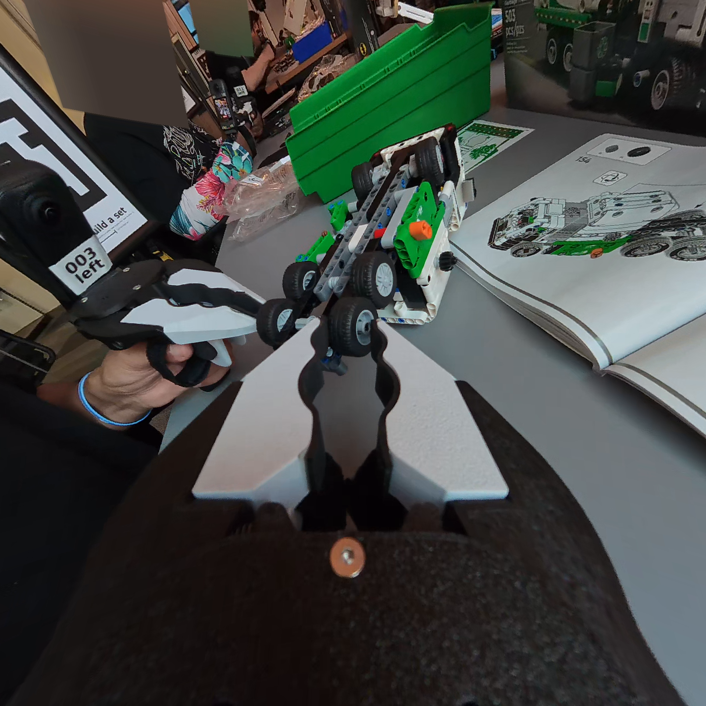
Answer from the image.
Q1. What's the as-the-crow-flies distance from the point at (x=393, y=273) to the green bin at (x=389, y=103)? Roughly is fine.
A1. Roughly 35 centimeters in a straight line.

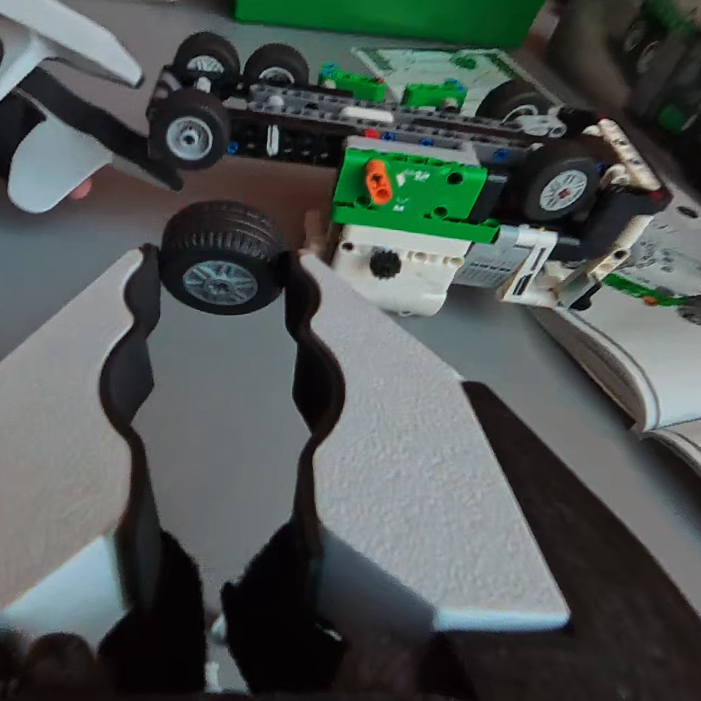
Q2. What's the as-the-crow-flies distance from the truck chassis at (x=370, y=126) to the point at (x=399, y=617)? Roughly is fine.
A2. Roughly 22 centimeters in a straight line.

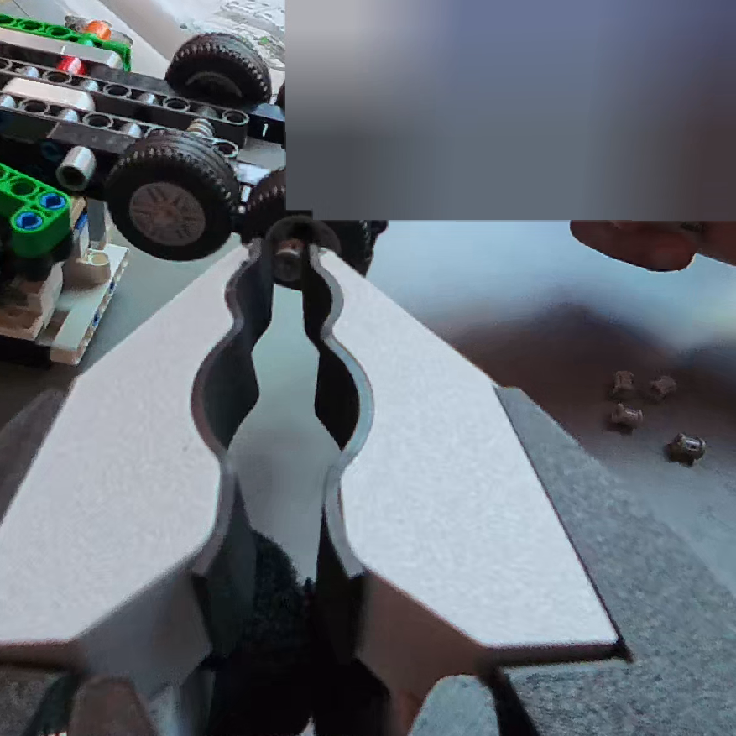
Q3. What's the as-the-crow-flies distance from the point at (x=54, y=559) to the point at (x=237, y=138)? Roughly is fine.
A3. Roughly 13 centimeters in a straight line.

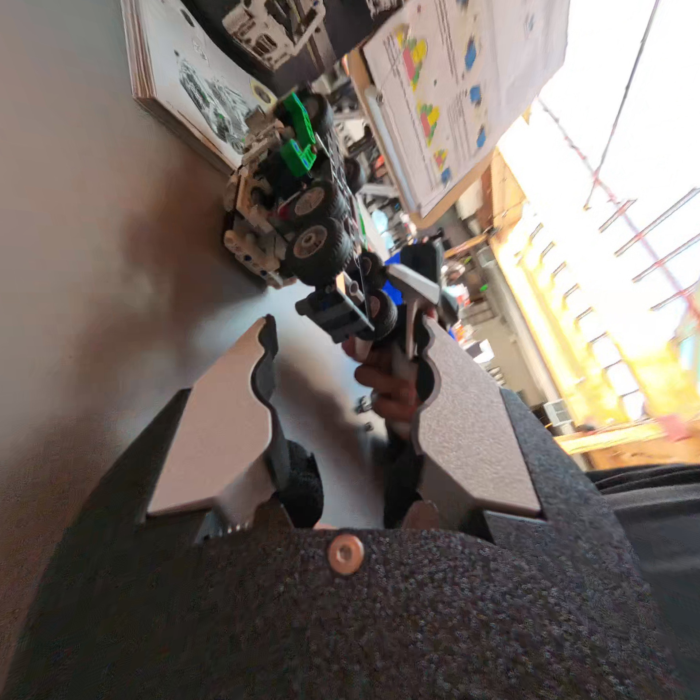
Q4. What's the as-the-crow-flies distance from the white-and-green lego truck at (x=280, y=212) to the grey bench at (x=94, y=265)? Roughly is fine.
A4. Roughly 9 centimeters in a straight line.

